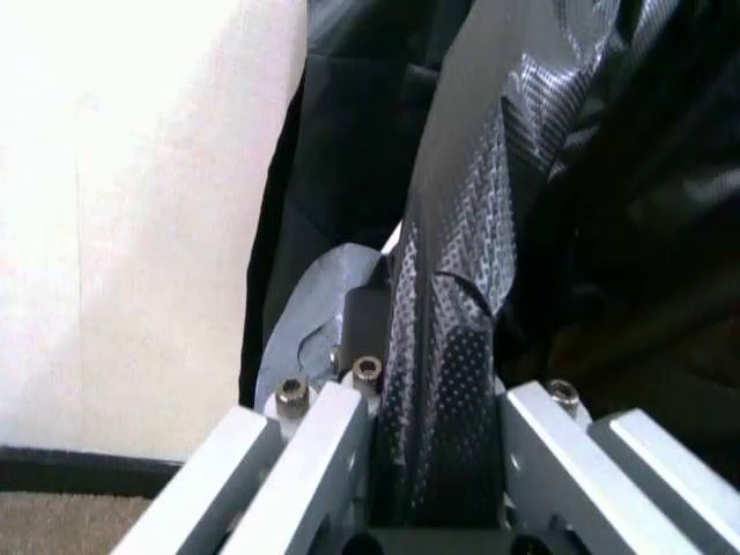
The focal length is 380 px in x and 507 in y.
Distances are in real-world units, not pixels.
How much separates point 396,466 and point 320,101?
161 mm

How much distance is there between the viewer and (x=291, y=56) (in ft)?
0.88

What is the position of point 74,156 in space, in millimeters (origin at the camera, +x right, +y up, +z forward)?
(-216, 68, 272)

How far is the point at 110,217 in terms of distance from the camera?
296mm

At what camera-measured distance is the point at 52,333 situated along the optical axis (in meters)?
0.34

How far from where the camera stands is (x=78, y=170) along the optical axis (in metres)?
0.28

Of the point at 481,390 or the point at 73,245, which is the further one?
the point at 73,245

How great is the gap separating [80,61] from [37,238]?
0.12 metres

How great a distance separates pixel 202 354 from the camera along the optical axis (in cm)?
38.1

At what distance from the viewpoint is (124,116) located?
265 millimetres

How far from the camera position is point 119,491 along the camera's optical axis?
451 millimetres

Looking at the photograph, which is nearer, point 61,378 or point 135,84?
point 135,84

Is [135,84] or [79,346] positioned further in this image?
[79,346]

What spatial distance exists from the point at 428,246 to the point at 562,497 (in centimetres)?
4.5

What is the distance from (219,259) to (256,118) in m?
0.10

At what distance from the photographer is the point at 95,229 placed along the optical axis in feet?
0.98

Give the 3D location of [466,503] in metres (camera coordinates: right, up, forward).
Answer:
(0.021, -0.036, 0.081)

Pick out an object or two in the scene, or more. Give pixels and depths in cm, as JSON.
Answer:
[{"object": "garbage bag", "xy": [445, 347], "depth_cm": 7.9}]
